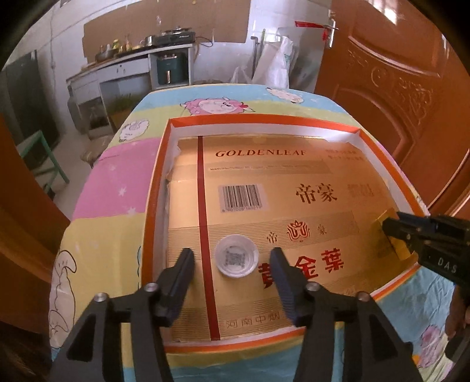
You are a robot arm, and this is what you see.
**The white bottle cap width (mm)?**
30

